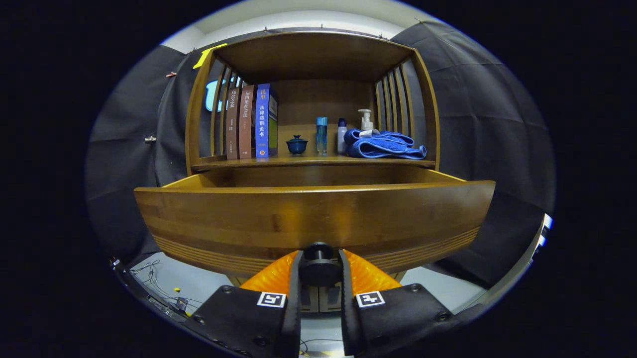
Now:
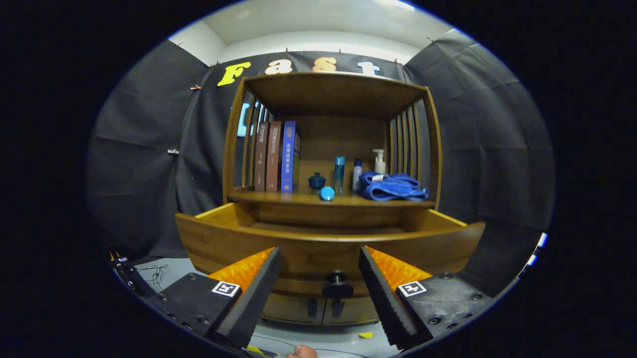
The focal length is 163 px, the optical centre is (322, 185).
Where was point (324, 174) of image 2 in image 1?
[305, 136]
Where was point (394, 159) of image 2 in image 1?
[383, 120]
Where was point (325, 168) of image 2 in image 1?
[306, 131]
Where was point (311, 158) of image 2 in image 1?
[290, 123]
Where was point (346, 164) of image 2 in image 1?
[329, 126]
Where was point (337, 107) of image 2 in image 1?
[316, 68]
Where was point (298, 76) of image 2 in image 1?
[271, 37]
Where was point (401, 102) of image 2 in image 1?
[387, 63]
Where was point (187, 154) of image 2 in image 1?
[164, 139]
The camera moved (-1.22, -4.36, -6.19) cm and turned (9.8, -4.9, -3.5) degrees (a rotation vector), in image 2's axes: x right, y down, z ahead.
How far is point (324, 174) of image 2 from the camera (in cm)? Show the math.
Match in image 1: (305, 136)
Lens distortion: too large to triangulate
Estimated depth: about 68.1 cm
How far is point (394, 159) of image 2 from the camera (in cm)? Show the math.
Match in image 1: (383, 120)
Lens distortion: too large to triangulate
Estimated depth: about 63.6 cm
